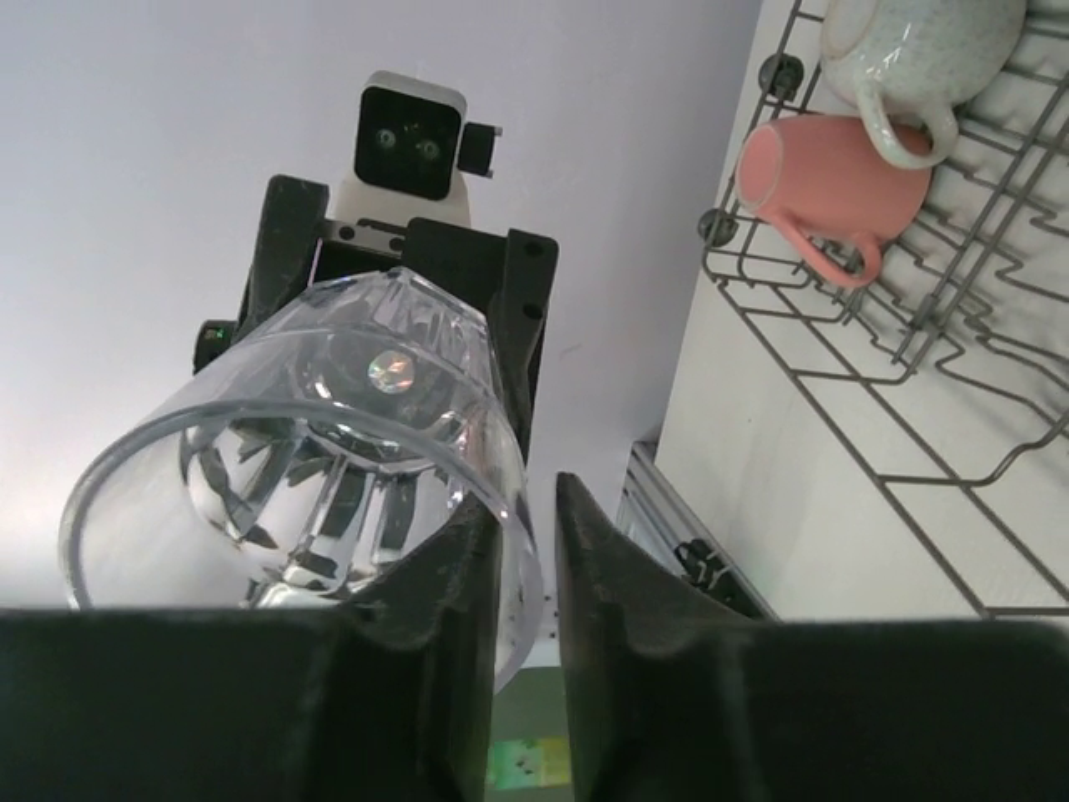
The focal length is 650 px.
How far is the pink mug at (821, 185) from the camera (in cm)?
44.9
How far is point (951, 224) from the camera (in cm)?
41.2
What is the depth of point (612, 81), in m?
0.71
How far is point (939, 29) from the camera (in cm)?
35.1
